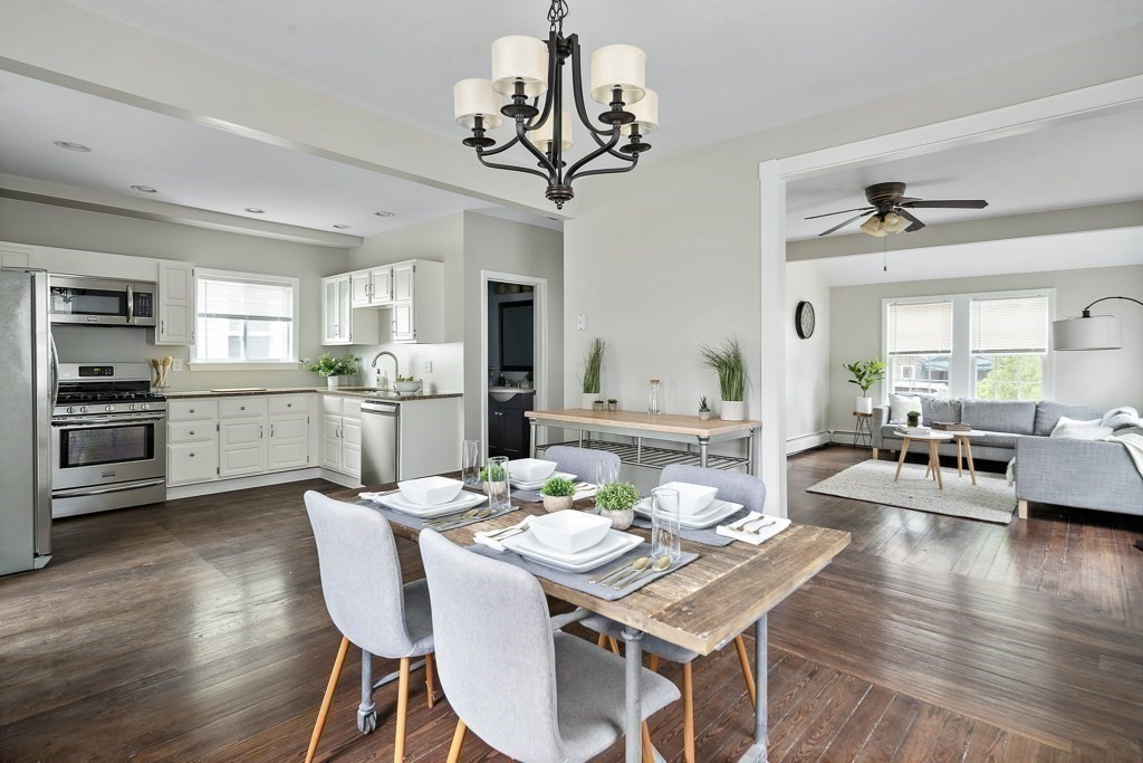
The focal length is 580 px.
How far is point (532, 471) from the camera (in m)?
2.307
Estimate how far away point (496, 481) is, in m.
1.929
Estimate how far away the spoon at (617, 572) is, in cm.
140.2
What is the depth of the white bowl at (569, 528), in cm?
149.1
